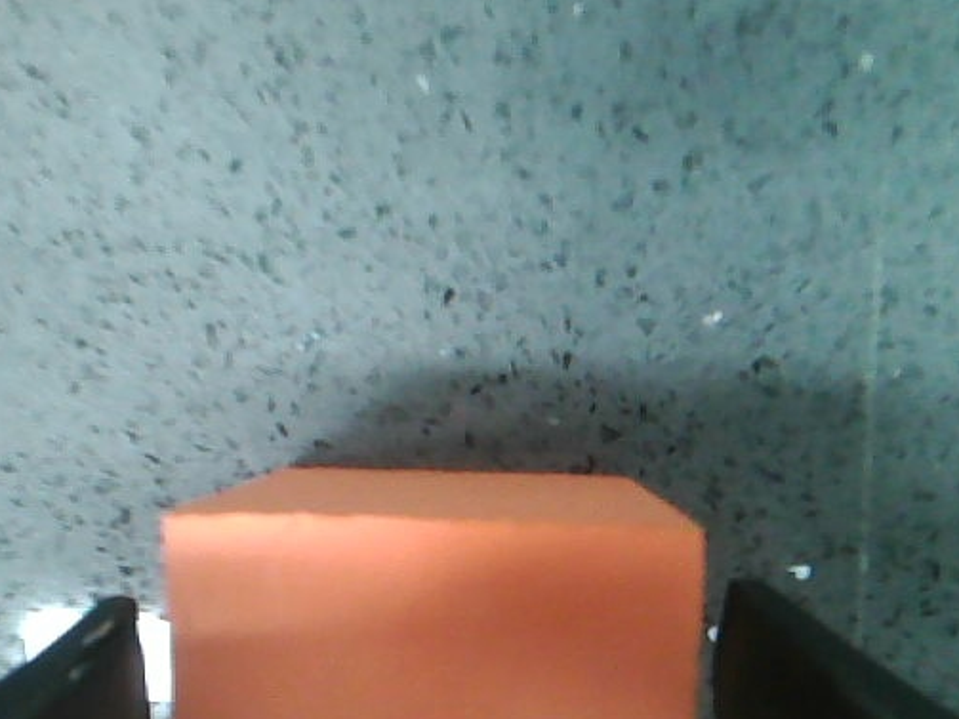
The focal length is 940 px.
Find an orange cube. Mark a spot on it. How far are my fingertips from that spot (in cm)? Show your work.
Where the fingertips would meet: pixel (452, 660), depth ≈ 11.7 cm
Orange cube: pixel (437, 668), depth ≈ 10.1 cm
Forward = object depth - fingertip depth = 10.1 - 11.7 = -1.6 cm
Right of the fingertips ≈ -0.2 cm
Down from the fingertips ≈ -0.4 cm
Total distance = √(forward² + right² + down²) = √((-1.6)² + (-0.2)² + (-0.4)²) = 1.7 cm
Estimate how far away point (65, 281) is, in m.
0.165
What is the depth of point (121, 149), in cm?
16.4
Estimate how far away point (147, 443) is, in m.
0.164
